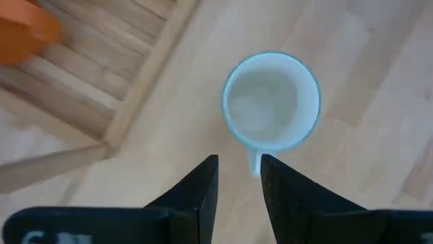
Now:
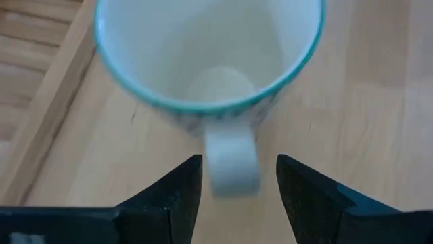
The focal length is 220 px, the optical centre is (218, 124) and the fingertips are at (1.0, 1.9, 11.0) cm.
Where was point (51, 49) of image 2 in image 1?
[152, 39]
